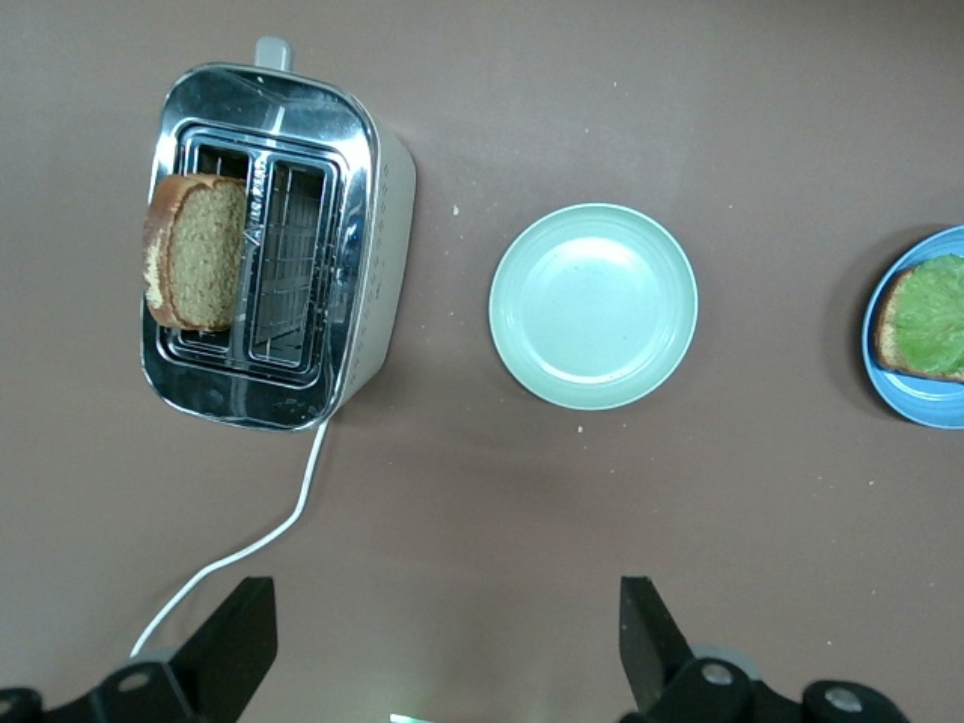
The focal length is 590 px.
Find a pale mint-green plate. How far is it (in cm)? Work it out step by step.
Position in the image: (594, 305)
Opposite edges: (490, 306), (696, 306)
Span in the image = 696 - 490 = 206 px
True span: about 19.7 cm
Depth = focal length * true span / span in the image = 590 * 19.7 / 206 = 56.4 cm
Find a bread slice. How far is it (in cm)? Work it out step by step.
Position in the image: (196, 214)
Opposite edges: (189, 328), (196, 175)
Span in the image = sqrt((196 - 189)^2 + (328 - 175)^2) = 153 px
True span: about 10.0 cm
Depth = focal length * true span / span in the image = 590 * 10.0 / 153 = 38.6 cm
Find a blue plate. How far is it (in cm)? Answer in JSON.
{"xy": [928, 402], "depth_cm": 57.7}
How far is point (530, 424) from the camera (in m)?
0.607
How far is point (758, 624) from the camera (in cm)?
64.7
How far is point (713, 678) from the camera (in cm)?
10.2
